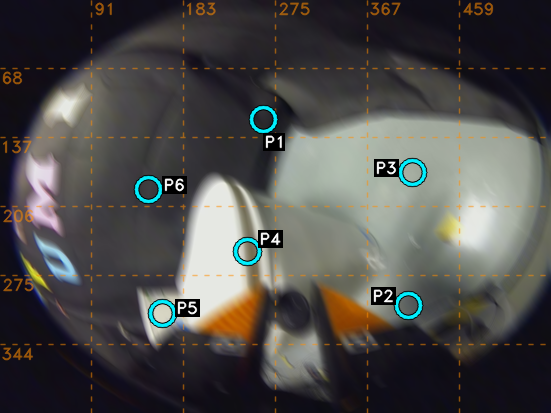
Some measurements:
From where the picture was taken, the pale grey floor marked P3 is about 16 inches away.
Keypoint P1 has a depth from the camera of 29 inches.
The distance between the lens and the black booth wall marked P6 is 23 inches.
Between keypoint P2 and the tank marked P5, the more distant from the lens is the tank marked P5.
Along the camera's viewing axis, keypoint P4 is 8 inches out.
